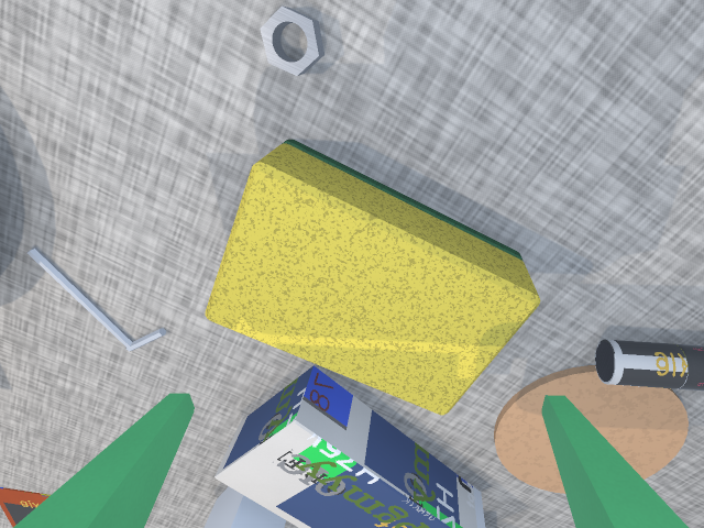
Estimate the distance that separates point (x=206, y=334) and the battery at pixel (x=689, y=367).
0.207 metres

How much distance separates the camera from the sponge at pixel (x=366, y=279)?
0.131 metres

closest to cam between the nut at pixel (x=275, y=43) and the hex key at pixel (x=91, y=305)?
the nut

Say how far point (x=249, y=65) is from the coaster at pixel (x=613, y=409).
0.209 metres

